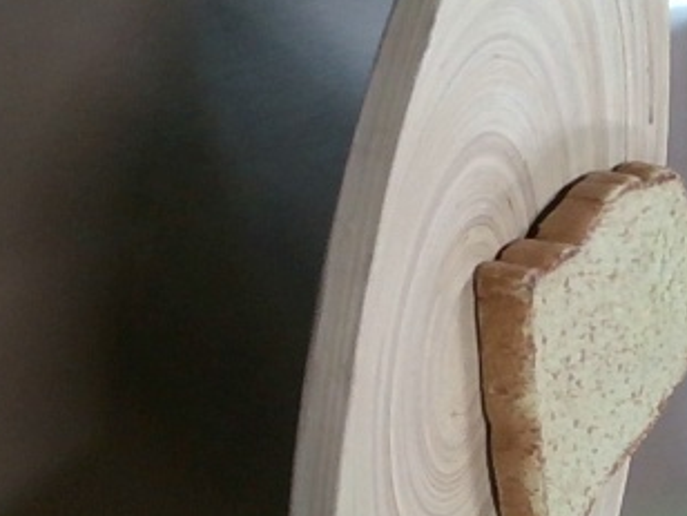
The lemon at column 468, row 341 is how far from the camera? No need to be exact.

not in this picture

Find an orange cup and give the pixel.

not in the image

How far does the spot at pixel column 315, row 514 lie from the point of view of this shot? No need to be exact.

approx. 12 cm

